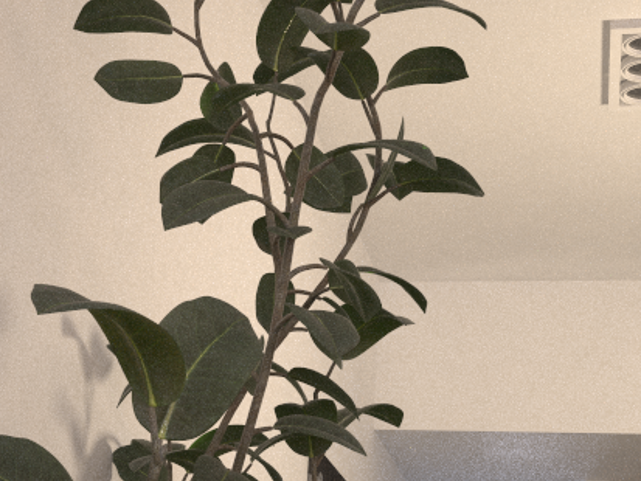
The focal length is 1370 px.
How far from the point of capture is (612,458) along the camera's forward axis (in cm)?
757

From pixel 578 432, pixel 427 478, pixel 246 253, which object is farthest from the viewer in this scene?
pixel 427 478

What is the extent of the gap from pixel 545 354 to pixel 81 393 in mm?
4544

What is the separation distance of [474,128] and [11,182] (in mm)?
3255

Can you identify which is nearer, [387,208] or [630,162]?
[630,162]

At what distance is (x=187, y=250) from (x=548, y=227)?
10.3 feet

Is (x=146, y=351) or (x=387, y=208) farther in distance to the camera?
(x=387, y=208)

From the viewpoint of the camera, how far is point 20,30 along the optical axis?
272 centimetres

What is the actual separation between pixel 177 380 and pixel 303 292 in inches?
39.4

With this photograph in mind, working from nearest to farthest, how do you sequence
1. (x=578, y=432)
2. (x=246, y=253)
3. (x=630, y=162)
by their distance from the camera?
(x=246, y=253) → (x=630, y=162) → (x=578, y=432)

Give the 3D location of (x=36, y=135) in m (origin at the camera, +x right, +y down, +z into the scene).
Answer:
(-0.58, -0.21, 2.79)

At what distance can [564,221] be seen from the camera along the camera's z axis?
21.5 feet

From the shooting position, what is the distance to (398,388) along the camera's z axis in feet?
23.9

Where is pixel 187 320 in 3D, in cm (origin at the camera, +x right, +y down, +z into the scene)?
(-16, 10, 167)

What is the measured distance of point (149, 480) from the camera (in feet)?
5.05

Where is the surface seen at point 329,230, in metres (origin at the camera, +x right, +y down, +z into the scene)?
(0.04, -0.04, 6.05)

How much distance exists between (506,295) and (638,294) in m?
0.68

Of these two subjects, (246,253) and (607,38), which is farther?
(607,38)

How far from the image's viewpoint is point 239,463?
200cm

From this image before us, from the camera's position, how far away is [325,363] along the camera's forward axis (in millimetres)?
5902

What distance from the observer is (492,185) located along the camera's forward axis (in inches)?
244

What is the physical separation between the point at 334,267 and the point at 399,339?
5.31 meters

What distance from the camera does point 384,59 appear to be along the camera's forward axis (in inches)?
202
